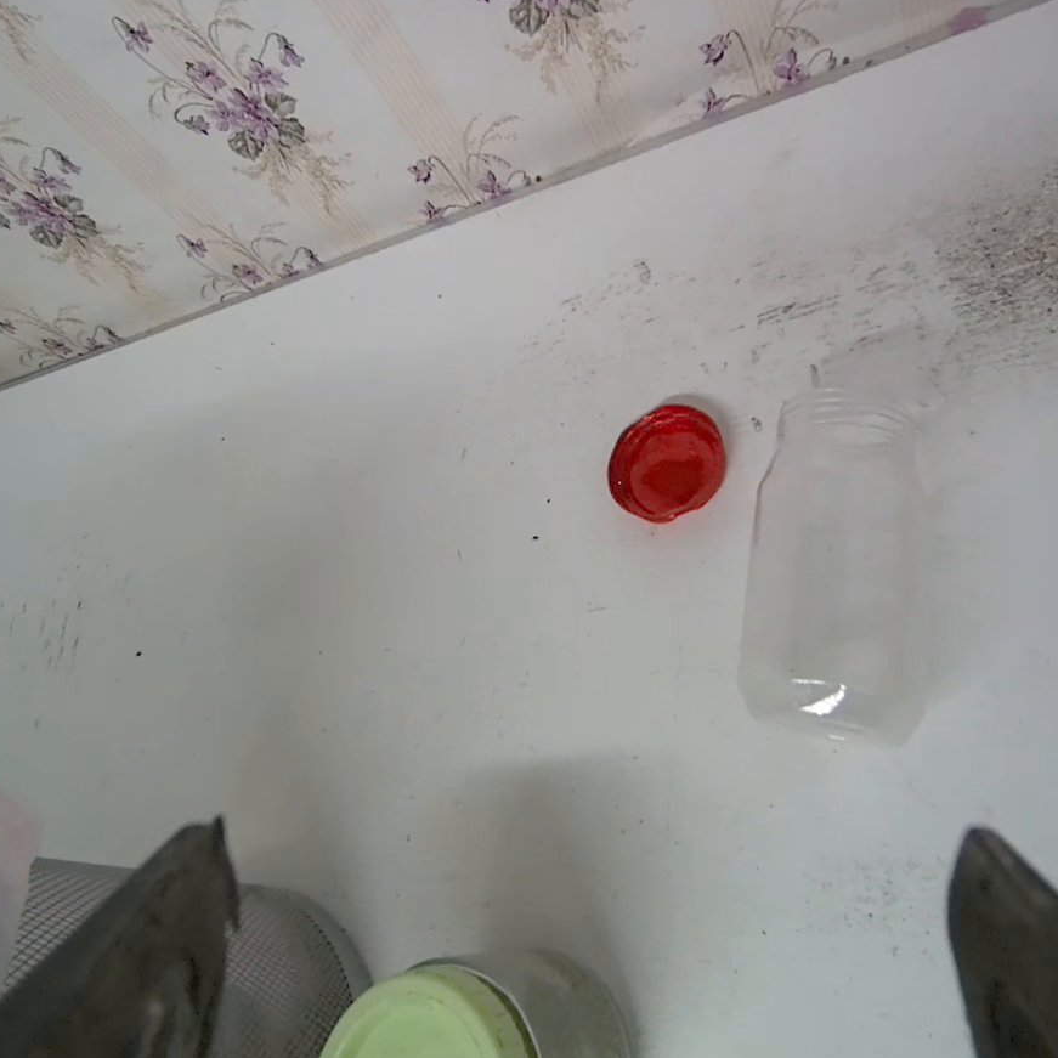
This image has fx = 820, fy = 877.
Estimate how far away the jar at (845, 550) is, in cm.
36.5
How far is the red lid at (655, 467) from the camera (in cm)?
43.3
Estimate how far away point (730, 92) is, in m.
0.573
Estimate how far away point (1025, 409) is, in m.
0.384
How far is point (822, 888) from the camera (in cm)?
33.7
